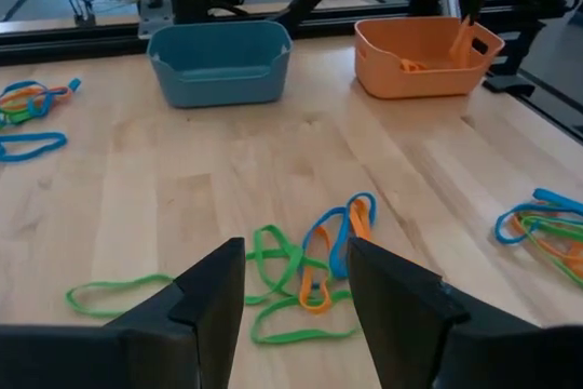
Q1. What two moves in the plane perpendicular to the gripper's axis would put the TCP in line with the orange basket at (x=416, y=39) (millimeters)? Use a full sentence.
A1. The alignment correction needed for the orange basket at (x=416, y=39) in the gripper's frame is 182 millimeters to the right and 95 millimeters up.

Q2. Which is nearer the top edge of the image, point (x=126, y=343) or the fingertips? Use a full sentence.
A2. The fingertips are nearer the top of the image than point (x=126, y=343).

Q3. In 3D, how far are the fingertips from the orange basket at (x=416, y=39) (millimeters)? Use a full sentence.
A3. The straight-line distance between the gripper tips and the orange basket at (x=416, y=39) is 445 millimeters.

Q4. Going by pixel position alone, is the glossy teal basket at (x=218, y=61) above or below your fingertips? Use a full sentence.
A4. The glossy teal basket at (x=218, y=61) appears above the fingertips in the shot.

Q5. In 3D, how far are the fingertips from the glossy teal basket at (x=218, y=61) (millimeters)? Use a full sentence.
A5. The straight-line distance between the gripper tips and the glossy teal basket at (x=218, y=61) is 389 millimeters.

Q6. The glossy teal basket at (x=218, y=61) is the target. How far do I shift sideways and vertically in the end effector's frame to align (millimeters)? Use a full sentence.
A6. To center the glossy teal basket at (x=218, y=61) on the tool axis, the gripper moves 72 millimeters to the left and 67 millimeters up.

